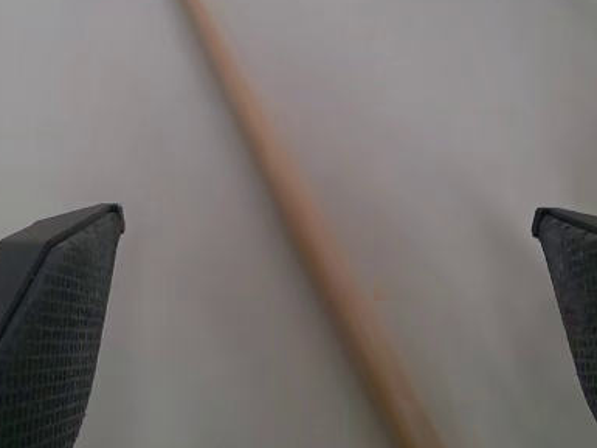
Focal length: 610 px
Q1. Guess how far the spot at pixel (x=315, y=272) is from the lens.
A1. 127 mm

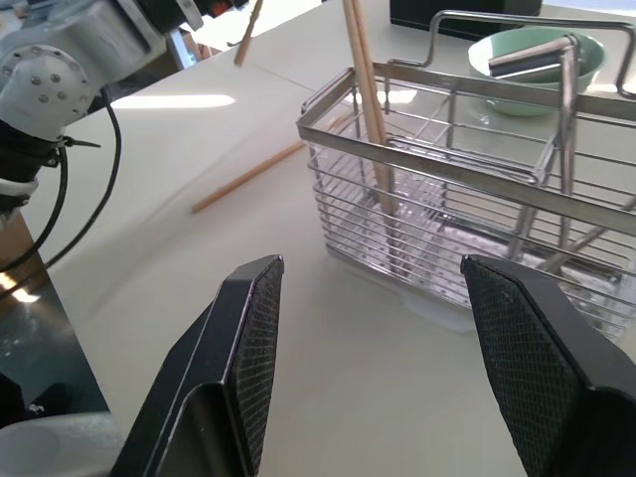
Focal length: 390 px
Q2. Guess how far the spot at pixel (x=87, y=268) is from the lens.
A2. 378 mm

